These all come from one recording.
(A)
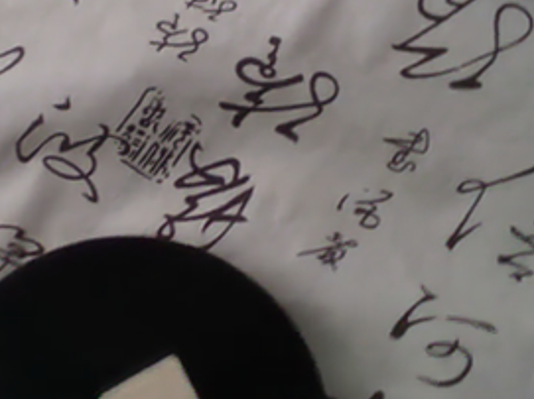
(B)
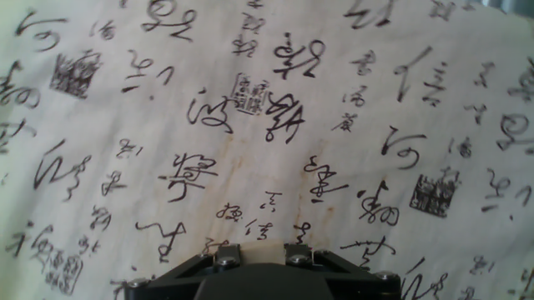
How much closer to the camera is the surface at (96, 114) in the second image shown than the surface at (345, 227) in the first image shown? 4.9 centimeters
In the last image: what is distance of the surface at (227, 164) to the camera about 30.6 centimeters
